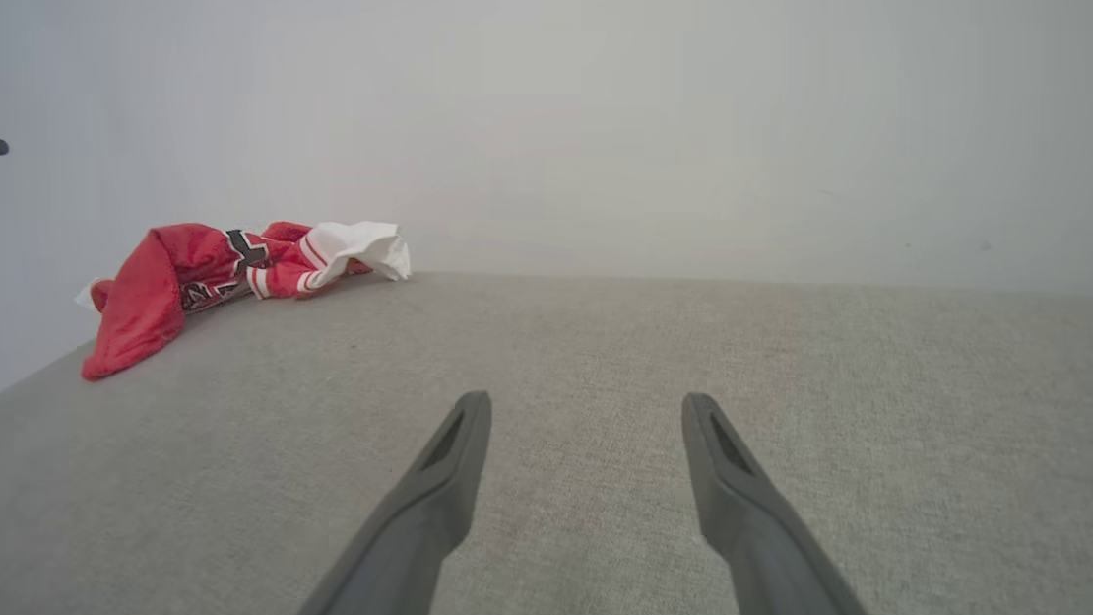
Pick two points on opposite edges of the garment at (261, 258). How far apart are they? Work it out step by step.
Real span ≈ 23.7 cm
Edge pixels: (100, 312), (373, 222)
Apparent span = √((373 − 100)² + (312 − 222)²) = 287 px
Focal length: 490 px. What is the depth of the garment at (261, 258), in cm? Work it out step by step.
Depth = focal length × real span / apparent span = 490 × 23.7 / 287 = 40.5 cm
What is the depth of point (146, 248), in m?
0.398
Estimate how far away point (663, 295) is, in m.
0.328
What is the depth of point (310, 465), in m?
0.231
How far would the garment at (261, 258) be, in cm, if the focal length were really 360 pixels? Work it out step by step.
Depth = focal length × real span / apparent span = 360 × 23.7 / 287 = 29.7 cm
